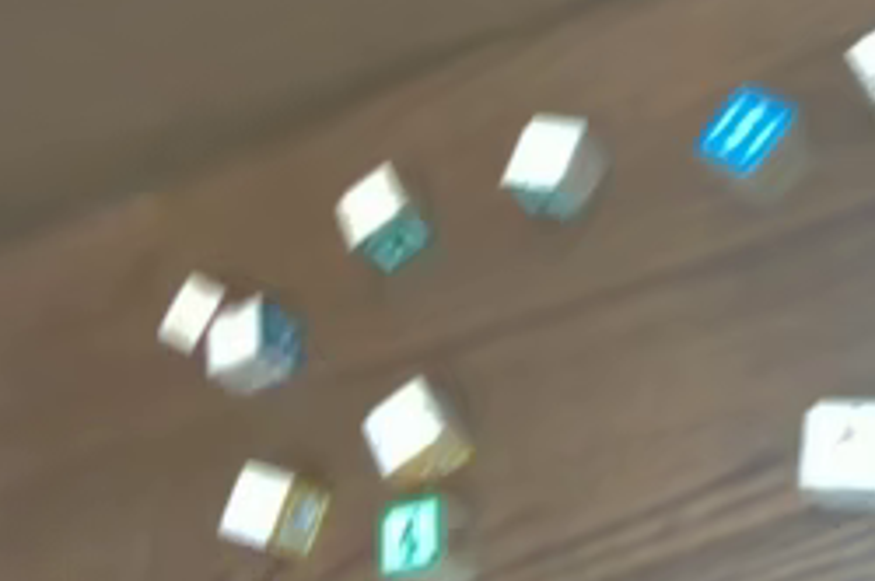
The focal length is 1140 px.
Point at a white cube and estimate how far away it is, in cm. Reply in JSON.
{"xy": [852, 428], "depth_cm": 39.2}
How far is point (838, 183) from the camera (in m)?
0.47
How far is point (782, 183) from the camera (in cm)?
47.7
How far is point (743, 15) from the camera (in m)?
0.52
